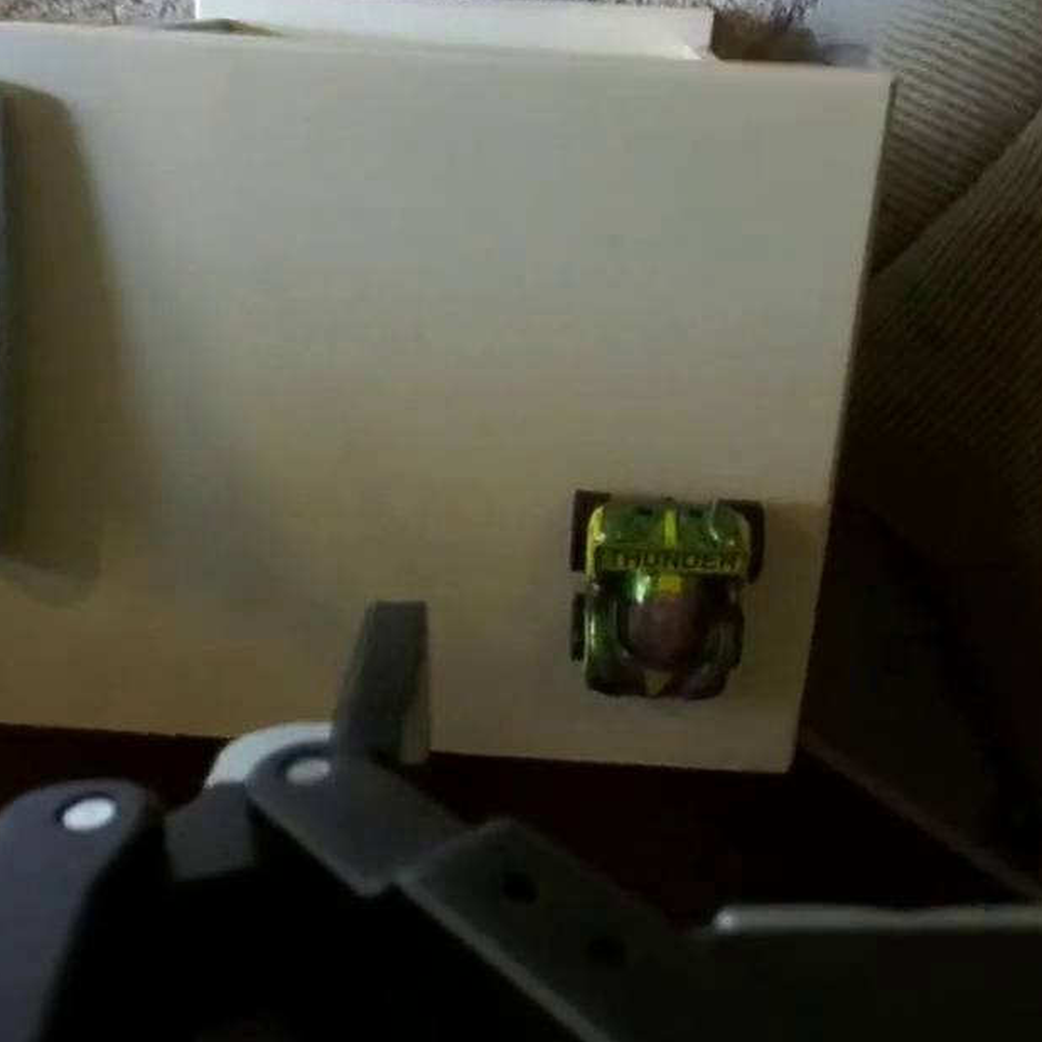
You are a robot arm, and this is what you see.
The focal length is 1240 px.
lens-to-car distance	42.8 centimeters.
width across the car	5.8 centimeters.
